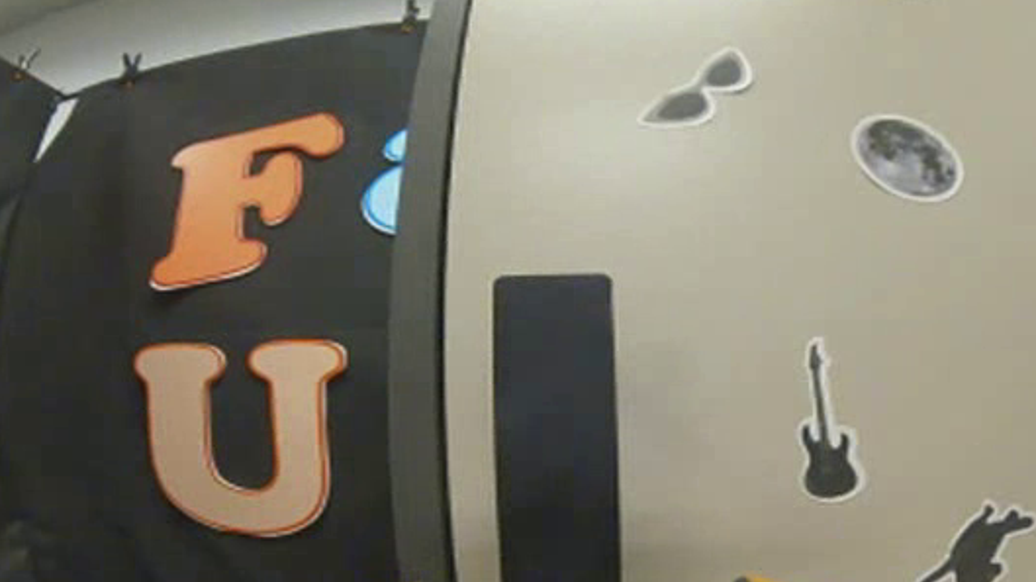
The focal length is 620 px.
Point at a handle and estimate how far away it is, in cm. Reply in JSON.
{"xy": [555, 475], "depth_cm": 16.6}
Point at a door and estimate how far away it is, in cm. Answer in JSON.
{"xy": [888, 412], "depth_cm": 18.4}
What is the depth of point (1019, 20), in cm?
22.6
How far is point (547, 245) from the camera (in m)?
0.20
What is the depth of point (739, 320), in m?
0.19
